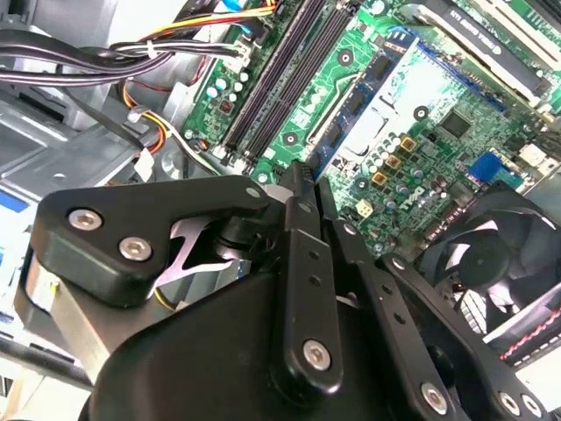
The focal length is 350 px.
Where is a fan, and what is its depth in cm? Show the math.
Pixel: (501, 250)
Opposite edges: (468, 289), (544, 215)
Apparent size = √((544 − 468)² + (289 − 215)²) = 106 px
Physical size ≈ 6.3 cm
Distance = focal length × physical size ÷ apparent size = 350 × 6.3 ÷ 106 = 20.8 cm
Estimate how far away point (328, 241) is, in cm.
12.4
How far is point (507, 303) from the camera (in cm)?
19.7
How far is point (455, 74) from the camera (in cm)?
25.8
